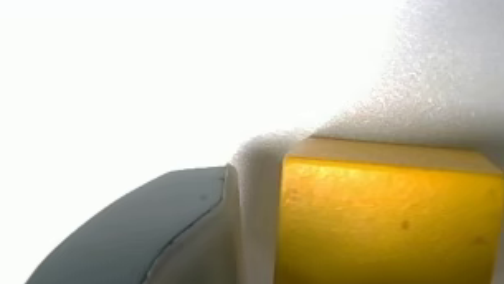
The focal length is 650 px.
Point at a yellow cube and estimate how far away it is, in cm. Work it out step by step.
Location: (389, 231)
Opposite edges: (278, 247), (492, 266)
Size in the image = √((492 − 278)² + (266 − 247)²) = 215 px
Actual size ≈ 4.0 cm
Distance from the camera = focal length × actual size ÷ size in the image = 650 × 4.0 ÷ 215 = 12.1 cm
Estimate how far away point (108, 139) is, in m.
0.169
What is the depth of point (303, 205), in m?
0.124
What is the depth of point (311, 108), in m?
0.155
